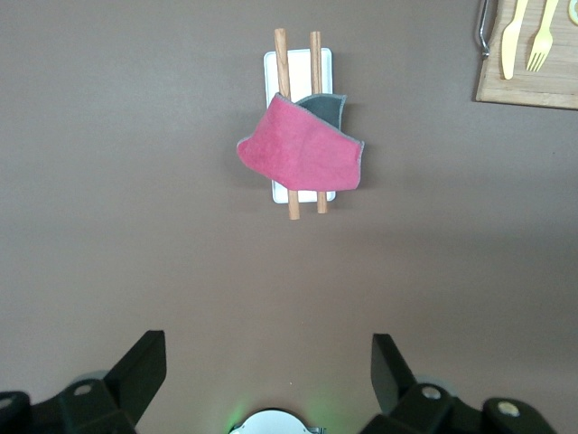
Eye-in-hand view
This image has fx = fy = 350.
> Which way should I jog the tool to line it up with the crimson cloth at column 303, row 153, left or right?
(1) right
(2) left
1
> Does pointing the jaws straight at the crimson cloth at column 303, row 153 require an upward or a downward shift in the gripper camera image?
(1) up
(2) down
1
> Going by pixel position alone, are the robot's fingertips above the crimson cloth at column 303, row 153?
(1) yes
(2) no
2
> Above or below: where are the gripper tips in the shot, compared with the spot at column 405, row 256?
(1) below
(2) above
1
